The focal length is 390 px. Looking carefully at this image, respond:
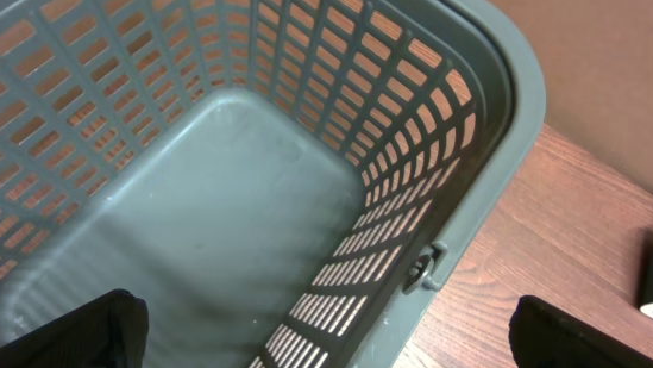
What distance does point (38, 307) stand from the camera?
372 millimetres

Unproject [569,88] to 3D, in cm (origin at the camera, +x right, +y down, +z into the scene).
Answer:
(33.3, -13.1, 52.5)

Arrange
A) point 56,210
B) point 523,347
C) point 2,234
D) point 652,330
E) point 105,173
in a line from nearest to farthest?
point 523,347 → point 2,234 → point 56,210 → point 105,173 → point 652,330

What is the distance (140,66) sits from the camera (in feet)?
1.176

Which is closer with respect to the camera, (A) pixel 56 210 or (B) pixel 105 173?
(A) pixel 56 210

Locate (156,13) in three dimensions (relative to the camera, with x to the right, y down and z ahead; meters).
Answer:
(-0.137, -0.138, 0.307)

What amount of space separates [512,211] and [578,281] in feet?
0.395

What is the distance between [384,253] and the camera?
0.265m

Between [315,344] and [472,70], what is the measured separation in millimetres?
201

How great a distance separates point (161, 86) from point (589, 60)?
506 millimetres

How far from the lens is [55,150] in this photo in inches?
12.33

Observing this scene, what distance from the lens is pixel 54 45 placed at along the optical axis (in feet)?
0.823

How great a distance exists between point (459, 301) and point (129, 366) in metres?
0.439

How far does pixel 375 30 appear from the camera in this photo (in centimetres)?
28.3

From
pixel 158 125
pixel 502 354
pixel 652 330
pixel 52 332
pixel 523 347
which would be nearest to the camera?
pixel 52 332

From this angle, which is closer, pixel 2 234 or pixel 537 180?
pixel 2 234

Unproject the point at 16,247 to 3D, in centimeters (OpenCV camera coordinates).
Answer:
(-27.9, 5.7, 34.4)

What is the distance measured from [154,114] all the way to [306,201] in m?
0.187

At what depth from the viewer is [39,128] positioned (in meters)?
0.286

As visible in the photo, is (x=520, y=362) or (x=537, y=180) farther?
(x=537, y=180)

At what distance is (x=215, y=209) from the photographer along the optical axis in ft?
1.411

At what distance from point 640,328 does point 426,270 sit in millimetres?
495

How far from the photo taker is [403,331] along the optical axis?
176 millimetres
